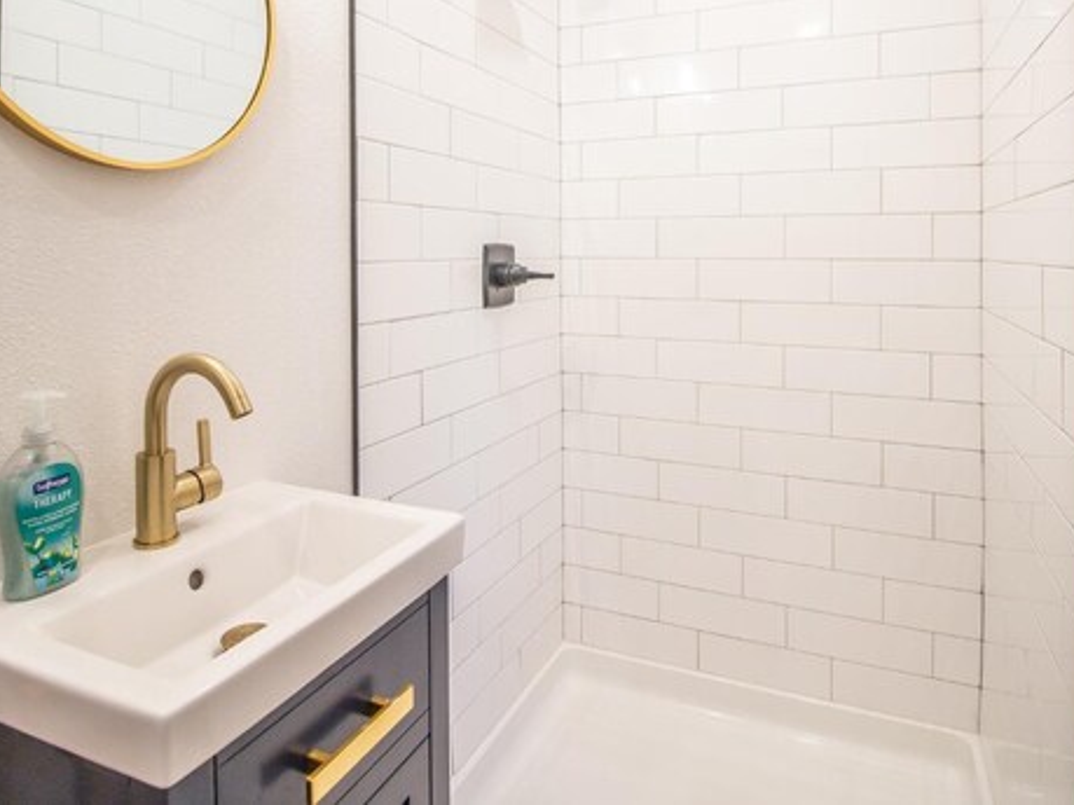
(1) distance from camera to the gold faucet?
A: 55.8cm B: 110.0cm C: 78.4cm D: 39.7cm
Solution: C
(2) distance from camera to the soap dispenser bottle?
A: 43.1cm B: 68.7cm C: 27.0cm D: 109.6cm
Solution: B
(3) distance from camera to the blue soap label?
A: 69.1cm B: 22.6cm C: 39.5cm
Solution: A
(4) distance from camera to point x=689, y=197?
A: 91.1cm B: 165.0cm
Solution: B
(5) distance from camera to point x=331, y=83?
A: 108.3cm B: 152.5cm
Solution: A
(6) distance from camera to point x=965, y=218?
A: 145.3cm B: 307.2cm
Solution: A
(7) Is point x=787, y=36 less than 200cm away from where the picture was taken?
A: No B: Yes
Solution: B
(8) If I drew a straight line from the gold faucet near x=162, y=457 to the soap dispenser bottle near x=40, y=506, how long would it be?
A: 57.0cm B: 11.4cm C: 33.4cm D: 19.6cm
Solution: B
